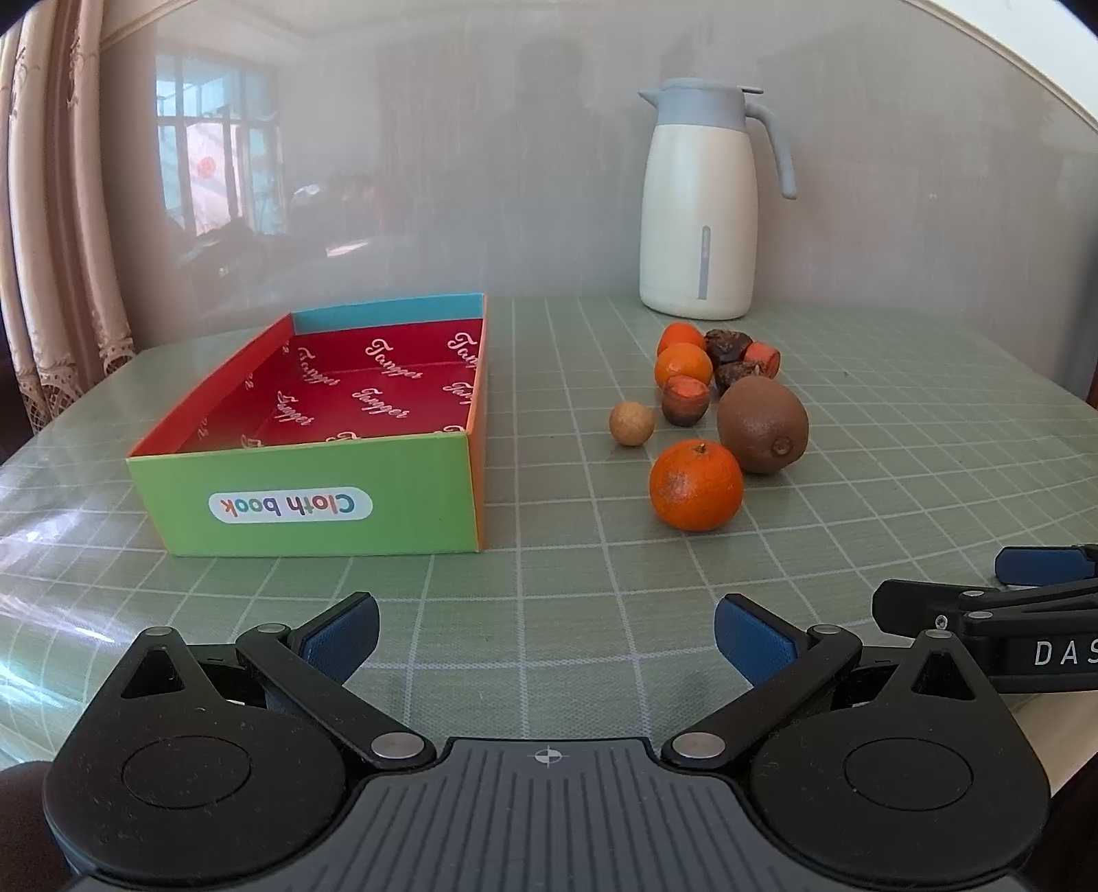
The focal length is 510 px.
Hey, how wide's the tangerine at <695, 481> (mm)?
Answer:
About 42 mm.
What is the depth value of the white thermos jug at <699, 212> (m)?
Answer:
About 0.449 m.
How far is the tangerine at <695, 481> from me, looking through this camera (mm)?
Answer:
About 209 mm.
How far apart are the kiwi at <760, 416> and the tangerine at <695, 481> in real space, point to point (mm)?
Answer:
About 64 mm.
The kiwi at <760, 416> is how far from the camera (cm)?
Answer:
About 24.1 cm.
